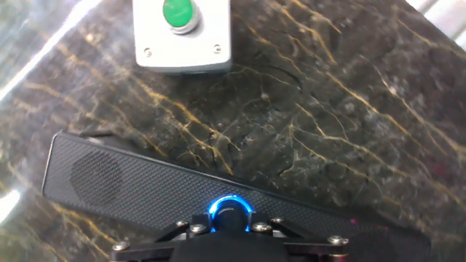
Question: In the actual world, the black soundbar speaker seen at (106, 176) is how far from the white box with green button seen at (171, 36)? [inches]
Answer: 4.9

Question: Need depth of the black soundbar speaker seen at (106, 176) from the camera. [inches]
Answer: 10.6

